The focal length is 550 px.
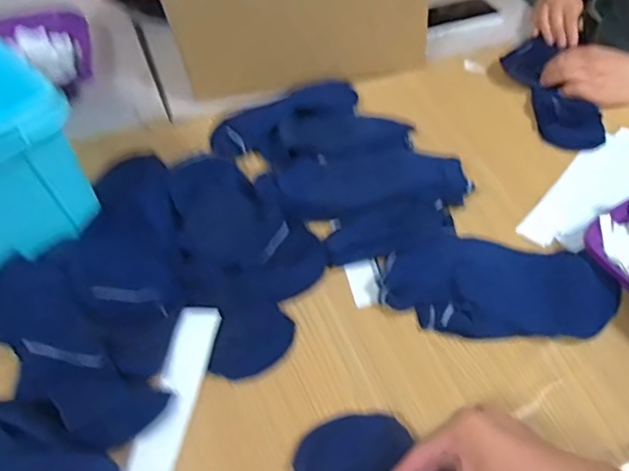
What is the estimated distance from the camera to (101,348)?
1.600 feet

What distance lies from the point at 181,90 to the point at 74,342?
1.392 ft

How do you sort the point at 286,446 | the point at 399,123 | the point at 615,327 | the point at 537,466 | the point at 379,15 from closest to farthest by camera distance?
the point at 537,466 < the point at 286,446 < the point at 615,327 < the point at 399,123 < the point at 379,15

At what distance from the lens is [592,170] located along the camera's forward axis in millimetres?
621

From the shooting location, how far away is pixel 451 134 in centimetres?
68.9

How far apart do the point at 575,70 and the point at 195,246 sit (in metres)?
0.520

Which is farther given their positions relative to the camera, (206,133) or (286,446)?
(206,133)

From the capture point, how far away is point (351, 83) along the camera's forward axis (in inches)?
30.28

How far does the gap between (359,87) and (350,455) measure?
0.518 meters

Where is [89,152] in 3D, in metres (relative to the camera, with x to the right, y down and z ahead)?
(-0.250, -0.090, 0.690)

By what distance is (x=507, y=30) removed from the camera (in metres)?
0.872

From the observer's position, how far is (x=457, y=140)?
0.679m

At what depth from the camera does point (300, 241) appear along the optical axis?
56.6 centimetres

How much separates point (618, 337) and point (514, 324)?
101mm

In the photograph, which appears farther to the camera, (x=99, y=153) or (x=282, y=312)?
(x=99, y=153)

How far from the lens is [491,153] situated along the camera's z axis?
663mm

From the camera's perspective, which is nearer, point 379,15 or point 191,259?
point 191,259

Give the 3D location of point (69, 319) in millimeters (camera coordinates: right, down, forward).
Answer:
(-203, 74, 496)

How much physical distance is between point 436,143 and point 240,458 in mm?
440

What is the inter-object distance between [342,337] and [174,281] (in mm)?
164

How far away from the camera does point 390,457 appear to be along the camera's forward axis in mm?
400

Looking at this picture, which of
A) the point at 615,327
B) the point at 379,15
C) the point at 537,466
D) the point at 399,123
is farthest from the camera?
the point at 379,15

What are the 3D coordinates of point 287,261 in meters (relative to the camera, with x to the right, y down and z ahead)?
(-0.023, 0.028, 0.550)
